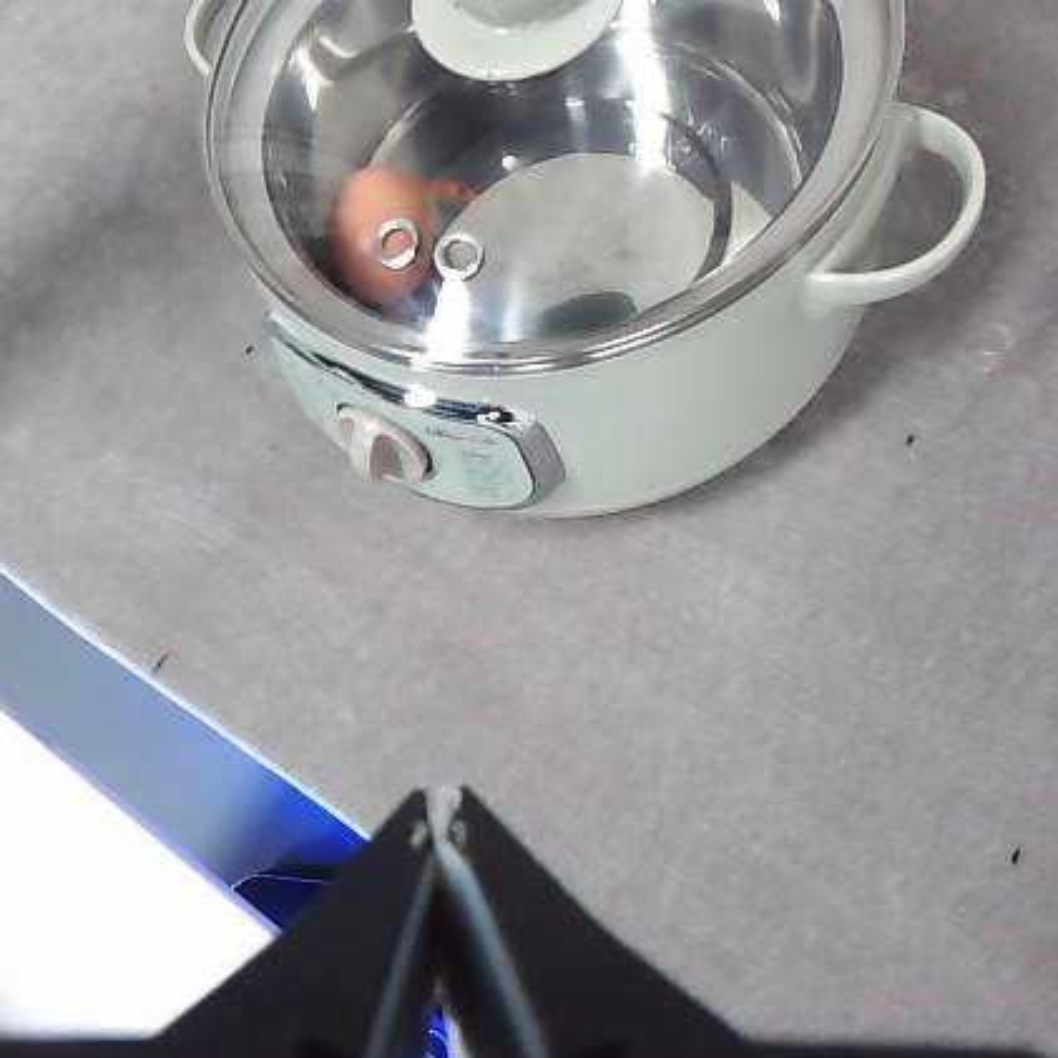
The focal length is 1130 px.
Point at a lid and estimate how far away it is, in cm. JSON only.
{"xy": [564, 154], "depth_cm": 50.0}
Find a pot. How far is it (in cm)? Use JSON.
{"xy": [624, 400], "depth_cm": 37.2}
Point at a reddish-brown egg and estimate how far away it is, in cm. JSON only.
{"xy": [380, 214], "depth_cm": 47.0}
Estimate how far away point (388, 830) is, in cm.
11.6
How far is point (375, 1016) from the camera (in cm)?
8.3
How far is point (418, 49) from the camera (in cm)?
47.4
